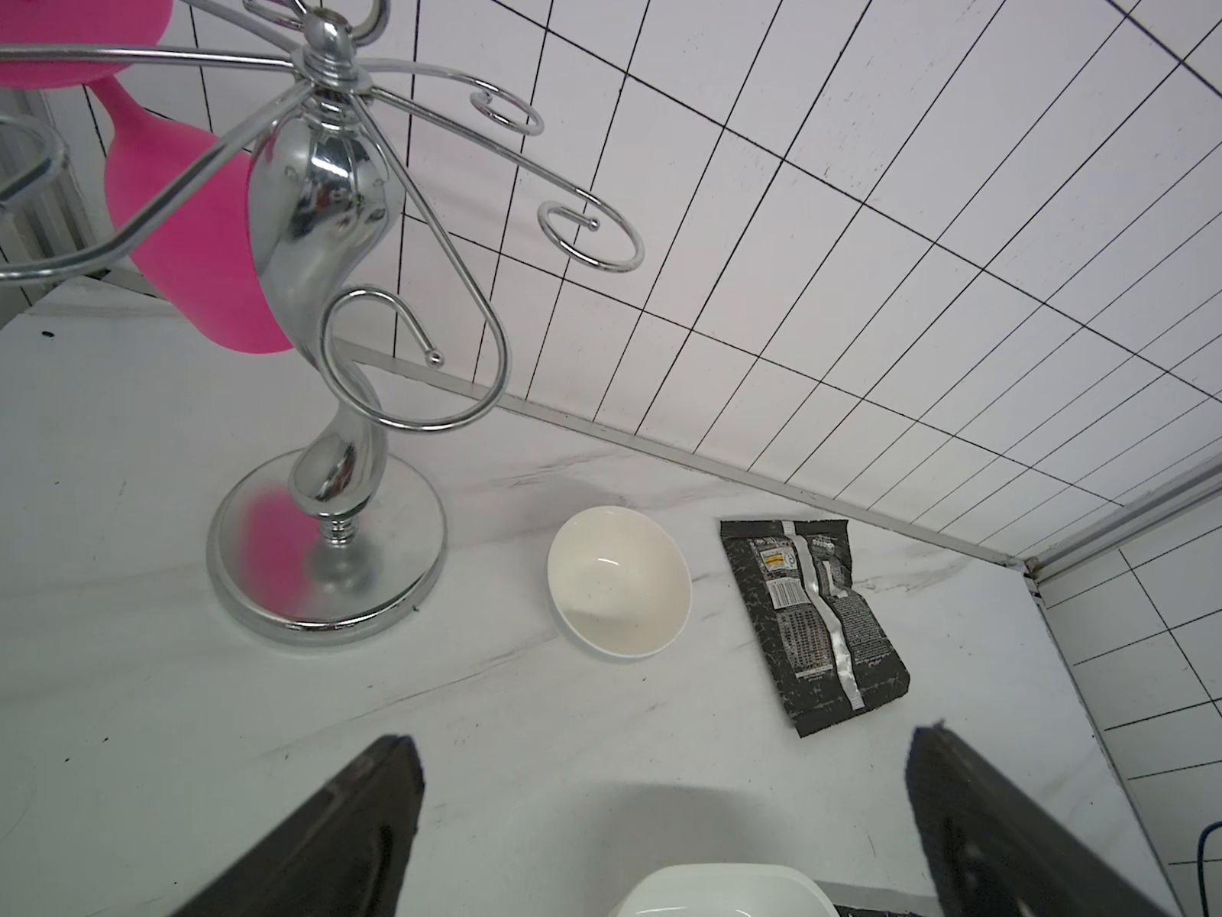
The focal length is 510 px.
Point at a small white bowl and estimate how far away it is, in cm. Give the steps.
Location: (616, 565)
Endpoints: (558, 612), (679, 551)
Size in the image = √((679 − 558)² + (612 − 551)²) = 136 px
Real size ≈ 10.9 cm
Depth = focal length × real size ÷ size in the image = 510 × 10.9 ÷ 136 = 40.9 cm
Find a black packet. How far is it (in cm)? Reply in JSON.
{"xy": [825, 666], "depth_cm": 49.1}
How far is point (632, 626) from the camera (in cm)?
42.1
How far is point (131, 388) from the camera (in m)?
0.382
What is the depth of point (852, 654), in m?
0.510
